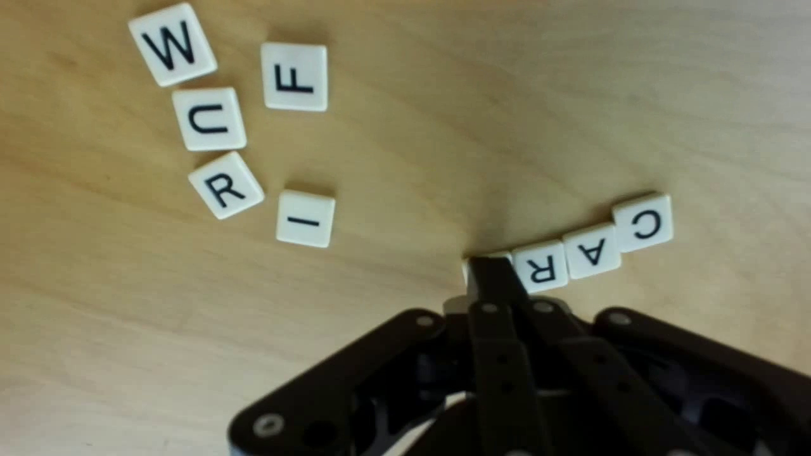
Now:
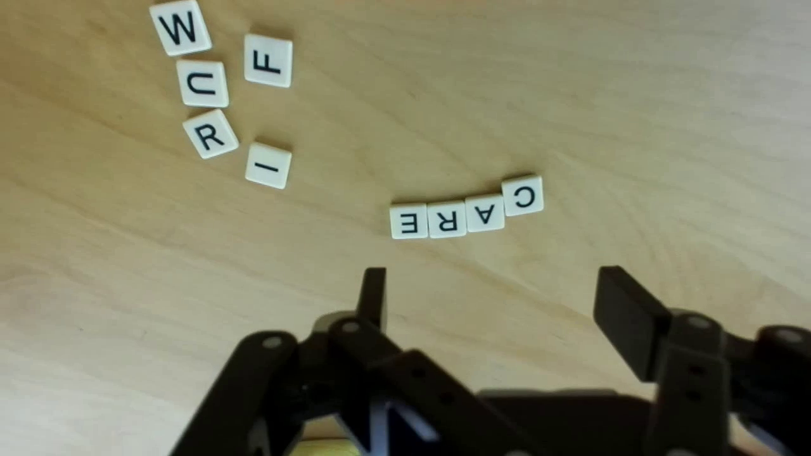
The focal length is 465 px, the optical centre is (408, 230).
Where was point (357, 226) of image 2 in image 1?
[427, 284]
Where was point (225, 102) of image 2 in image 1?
[242, 141]
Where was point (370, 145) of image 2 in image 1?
[438, 176]
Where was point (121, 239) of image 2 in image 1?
[126, 331]
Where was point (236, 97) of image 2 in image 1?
[255, 133]
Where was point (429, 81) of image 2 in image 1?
[516, 79]
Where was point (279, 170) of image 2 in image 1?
[320, 223]
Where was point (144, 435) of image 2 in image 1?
out of view
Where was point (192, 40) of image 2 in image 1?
[191, 62]
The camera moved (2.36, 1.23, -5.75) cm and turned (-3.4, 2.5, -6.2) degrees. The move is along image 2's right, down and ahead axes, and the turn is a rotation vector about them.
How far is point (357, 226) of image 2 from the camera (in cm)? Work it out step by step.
Match in image 1: (427, 284)
Lens distortion: small
Corrected for the turn = (427, 284) rotated by (3.4, -2.5, 6.2) degrees = (402, 257)
Disparity in x = 402 - 357 = 45 px
Pixels from centre = 402 - 408 = -6 px
Depth = (focal length * move right - pixels from centre * move ahead) / disparity = (465 * 2.36 - (-6) * (-5.75)) / 45 = (1097.4 - 34.5) / 45 = 1062.9 / 45 = 23.6 cm
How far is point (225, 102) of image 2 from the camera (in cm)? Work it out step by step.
Match in image 1: (242, 141)
Lens distortion: small
Corrected for the turn = (242, 141) rotated by (3.4, -2.5, 6.2) degrees = (229, 91)
Disparity in y = 91 - 102 = -11 px
Pixels from centre = 91 - 230 = -139 px
Depth = (focal length * move down - pixels from centre * move ahead) / disparity = (465 * 1.23 - (-139) * (-5.75)) / (-11) = (571.95 - 799.25) / (-11) = -227.3 / (-11) = 20.7 cm
